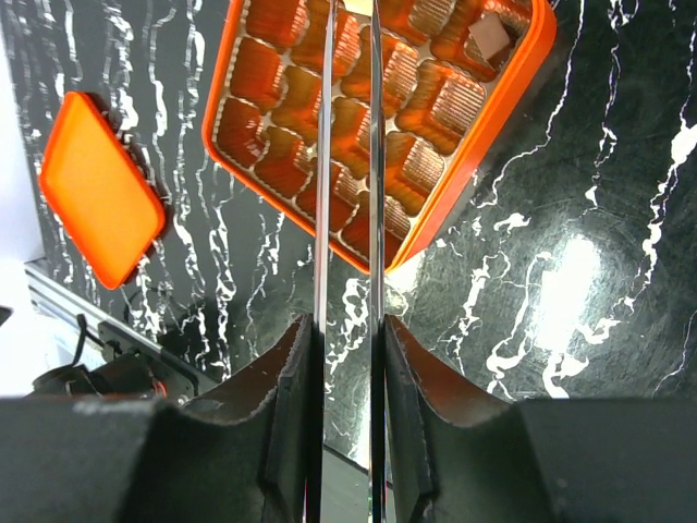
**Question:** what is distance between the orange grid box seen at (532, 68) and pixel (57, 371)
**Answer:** Pixel (57, 371) lies at a distance from the orange grid box seen at (532, 68) of about 55.3 cm.

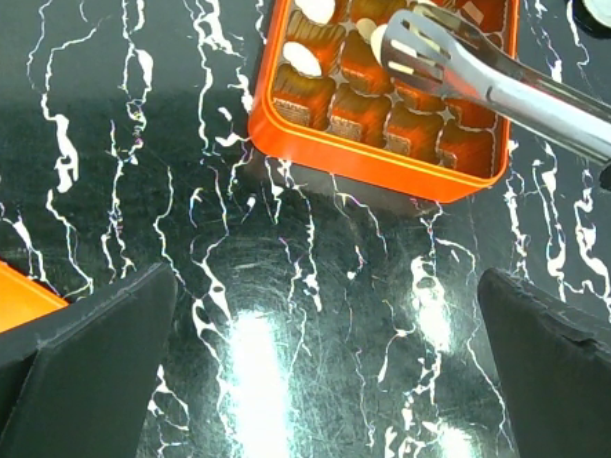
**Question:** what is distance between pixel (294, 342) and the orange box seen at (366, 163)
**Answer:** The orange box seen at (366, 163) lies at a distance from pixel (294, 342) of about 13.4 cm.

